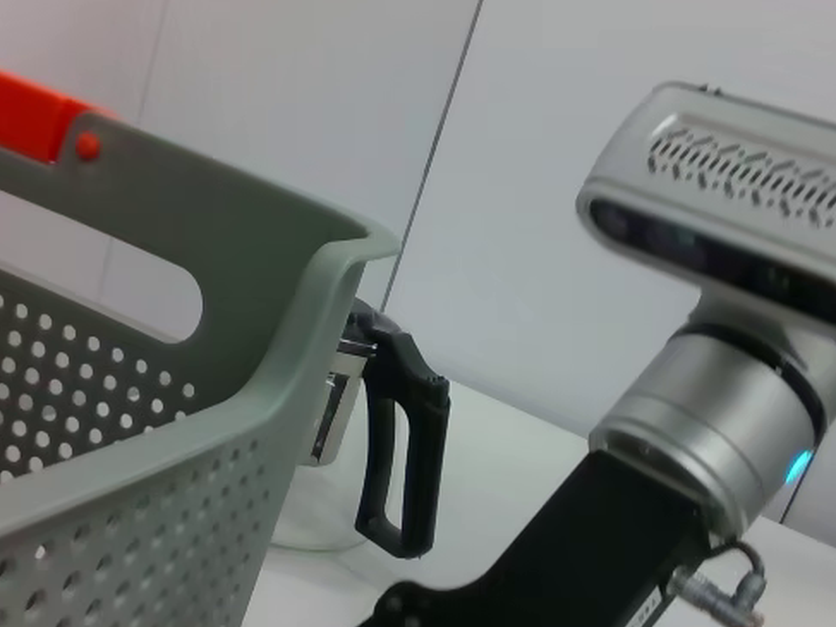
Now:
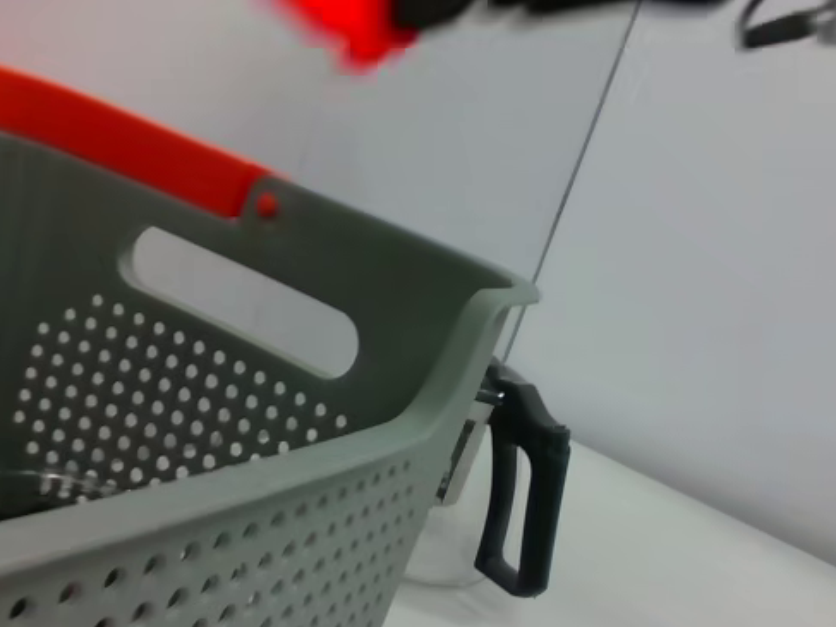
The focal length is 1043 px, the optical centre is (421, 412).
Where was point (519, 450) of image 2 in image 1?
[395, 405]
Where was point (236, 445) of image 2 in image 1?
[72, 420]
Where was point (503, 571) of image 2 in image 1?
[386, 531]
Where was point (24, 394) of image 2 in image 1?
out of view
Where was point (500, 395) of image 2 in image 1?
[373, 347]
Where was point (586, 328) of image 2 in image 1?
[466, 266]
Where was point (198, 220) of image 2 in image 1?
[10, 166]
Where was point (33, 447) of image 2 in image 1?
out of view
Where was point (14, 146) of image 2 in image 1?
out of view
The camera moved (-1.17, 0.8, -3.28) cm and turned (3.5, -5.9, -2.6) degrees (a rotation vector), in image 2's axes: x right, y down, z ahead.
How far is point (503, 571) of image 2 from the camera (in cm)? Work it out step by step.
Match in image 1: (386, 531)
Lens distortion: small
Corrected for the turn = (386, 531) rotated by (-3.5, 5.9, 2.6) degrees = (487, 597)
Disparity in y = 597 − 571 = 26 px
Pixels from centre = 597 − 412 = 185 px
Depth = (focal length × move down − pixels from centre × move ahead) / disparity = (1043 × 0.8 − 185 × (-3.28)) / 26 = (834.4 − (-606.8)) / 26 = 1441.2 / 26 = 55.4 cm
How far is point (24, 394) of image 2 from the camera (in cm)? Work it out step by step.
Match in image 1: out of view, so can't triangulate
Depth ≈ 44.0 cm
